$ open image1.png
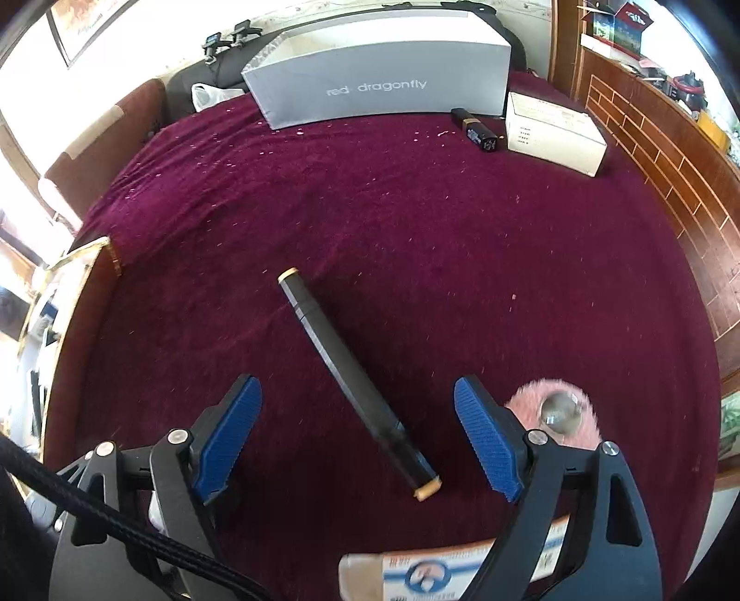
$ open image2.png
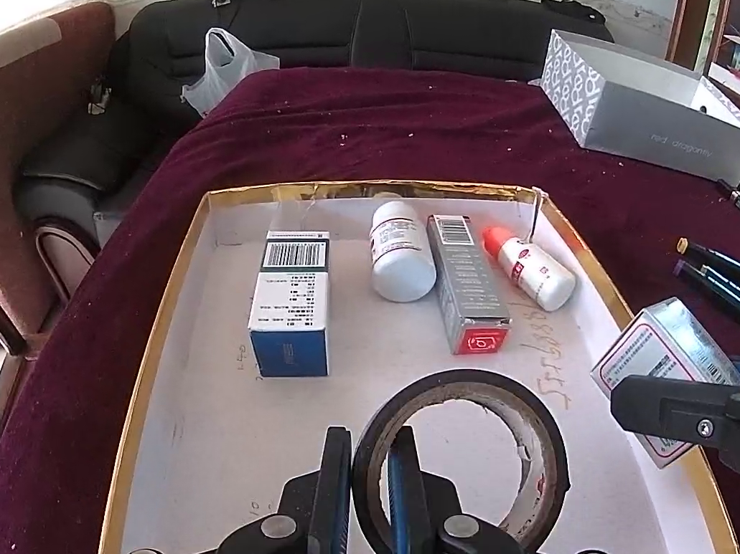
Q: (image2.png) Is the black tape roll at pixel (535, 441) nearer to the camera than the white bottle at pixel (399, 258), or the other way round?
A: The black tape roll.
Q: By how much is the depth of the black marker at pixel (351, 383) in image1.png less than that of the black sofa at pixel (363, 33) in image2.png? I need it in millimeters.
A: 1031 mm.
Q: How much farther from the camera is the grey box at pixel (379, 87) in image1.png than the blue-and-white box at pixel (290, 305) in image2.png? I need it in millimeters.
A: 41 mm.
